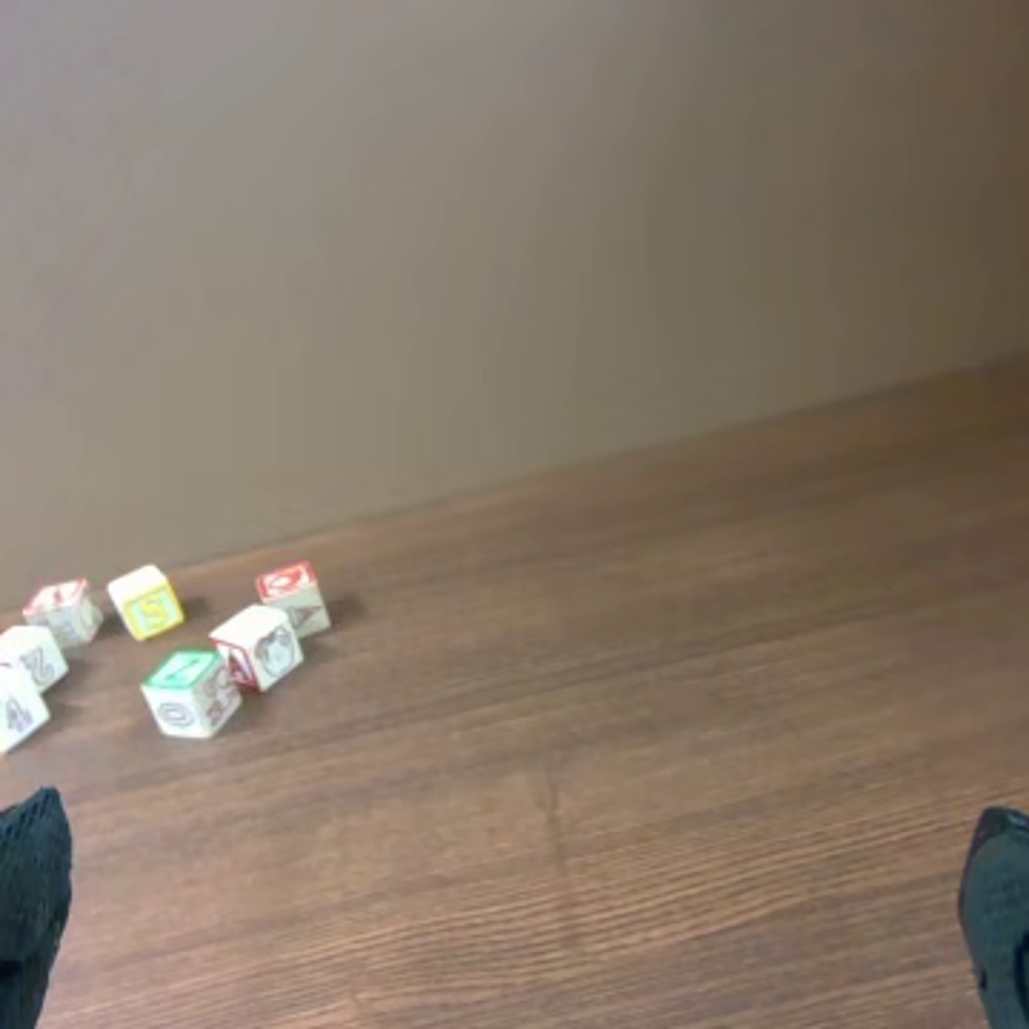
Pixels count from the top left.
- Would the tree cube at <192, 698> be narrow enough to fit between fingers spread 2 cm apart? Write 1 for yes and 0 for no.
- 0
- Right or left: which way would the tree cube at <192, 698> need to move to be horizontally centred in the frame?
- right
